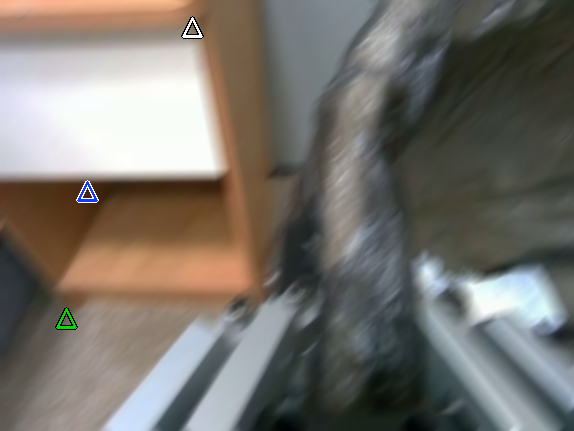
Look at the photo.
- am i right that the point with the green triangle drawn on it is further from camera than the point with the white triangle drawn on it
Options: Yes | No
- Yes
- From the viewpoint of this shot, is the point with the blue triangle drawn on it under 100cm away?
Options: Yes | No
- Yes
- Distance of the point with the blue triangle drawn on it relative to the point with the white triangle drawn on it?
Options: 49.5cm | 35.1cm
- 49.5cm
